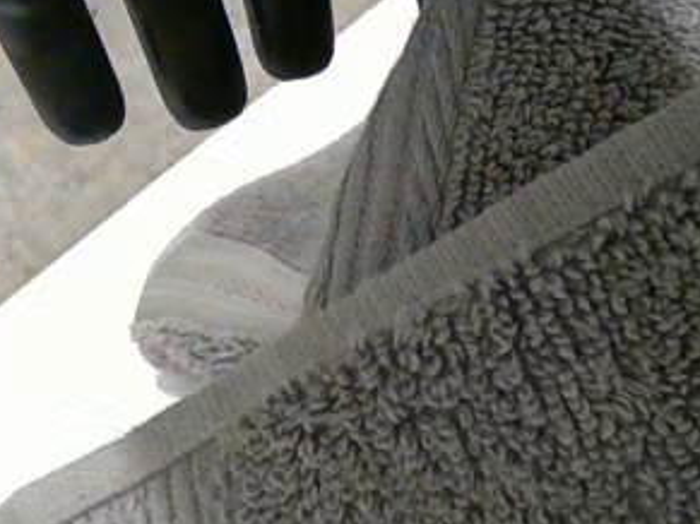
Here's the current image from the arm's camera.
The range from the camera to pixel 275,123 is 56 cm.
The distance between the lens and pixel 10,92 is 57 cm.
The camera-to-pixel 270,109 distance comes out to 59 cm.
